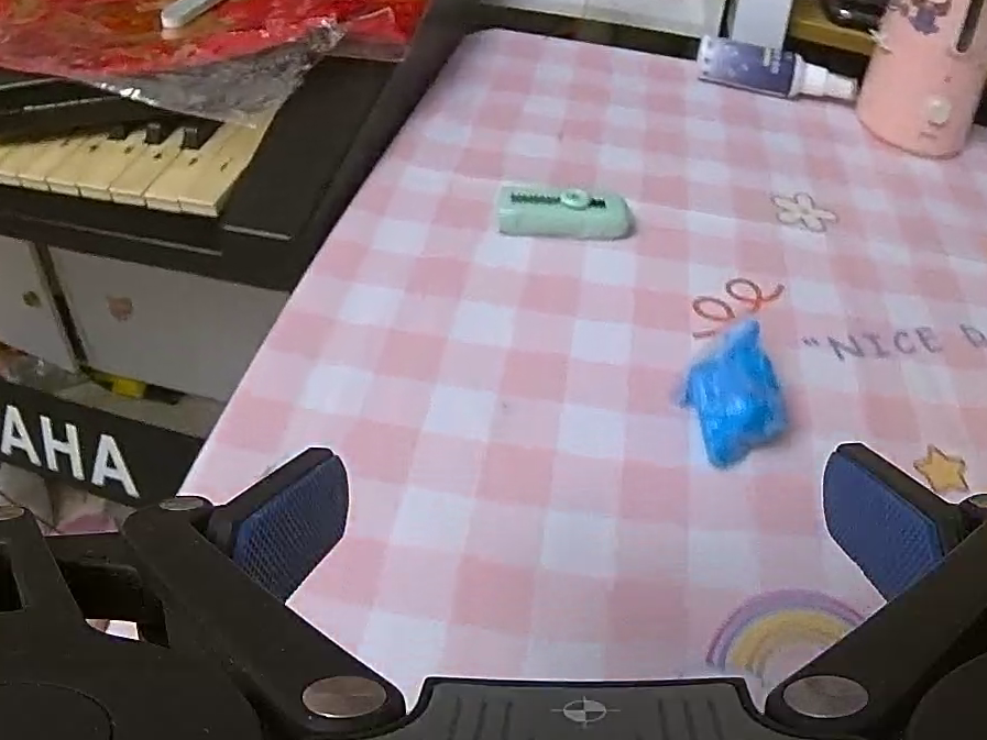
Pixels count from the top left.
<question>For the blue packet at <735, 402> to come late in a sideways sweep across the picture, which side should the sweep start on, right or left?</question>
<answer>left</answer>
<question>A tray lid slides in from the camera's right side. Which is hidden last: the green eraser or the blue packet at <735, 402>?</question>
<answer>the green eraser</answer>
